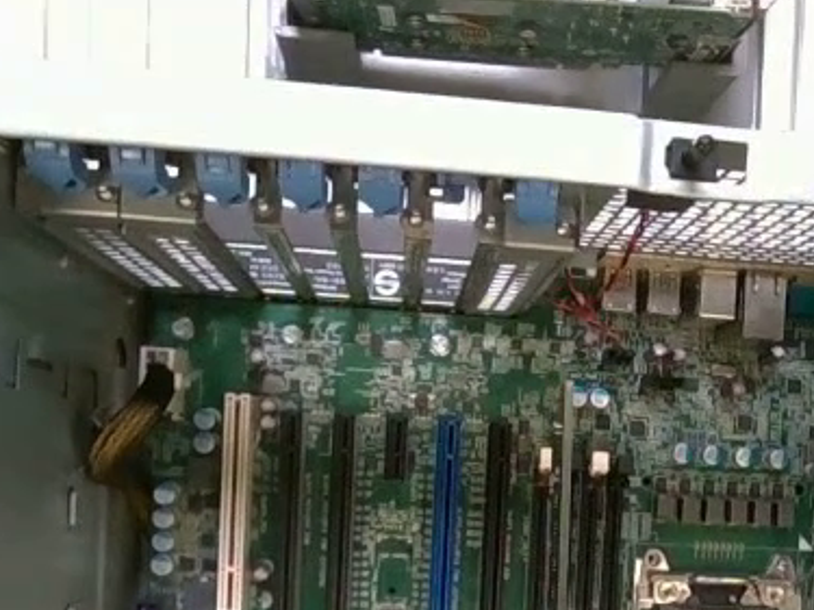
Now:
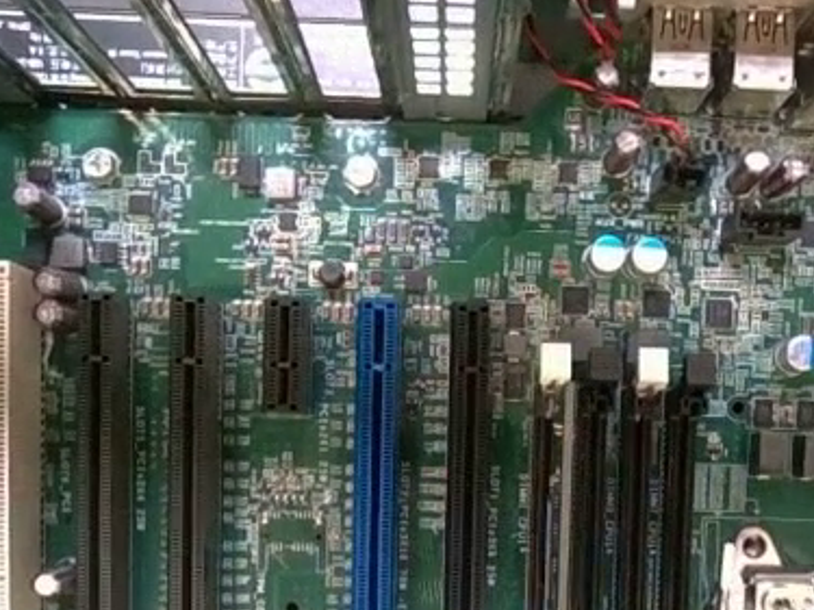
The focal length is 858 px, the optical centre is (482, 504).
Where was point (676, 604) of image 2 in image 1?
[610, 591]
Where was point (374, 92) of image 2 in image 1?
[452, 301]
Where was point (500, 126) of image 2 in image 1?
[518, 320]
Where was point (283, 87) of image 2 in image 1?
[398, 295]
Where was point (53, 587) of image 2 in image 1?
[264, 575]
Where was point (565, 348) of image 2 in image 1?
[553, 448]
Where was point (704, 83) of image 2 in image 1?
[632, 308]
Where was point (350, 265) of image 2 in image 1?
[431, 396]
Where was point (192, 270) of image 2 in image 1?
[341, 396]
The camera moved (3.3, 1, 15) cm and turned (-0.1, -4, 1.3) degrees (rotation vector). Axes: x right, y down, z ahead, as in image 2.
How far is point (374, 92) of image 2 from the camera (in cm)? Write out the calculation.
In image 1: (452, 301)
Lens distortion: small
Without the rotation = (452, 301) rotated by (0.1, 4, -1.3) degrees = (507, 300)
Shift in y = 300 - 92 = 208 px
Pixels from centre = 300 - 504 = -204 px
Depth = (focal length * move down - pixels from centre * move ahead) / shift = (858 * 1 - (-204) * 15) / 208 = (858 - (-3060)) / 208 = 3918 / 208 = 18.8 cm
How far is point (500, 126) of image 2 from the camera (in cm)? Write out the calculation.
In image 1: (518, 320)
Lens distortion: small
Without the rotation = (518, 320) rotated by (0.1, 4, -1.3) degrees = (574, 316)
Shift in y = 316 - 126 = 190 px
Pixels from centre = 316 - 504 = -188 px
Depth = (focal length * move down - pixels from centre * move ahead) / shift = (858 * 1 - (-188) * 15) / 190 = (858 - (-2820)) / 190 = 3678 / 190 = 19.4 cm
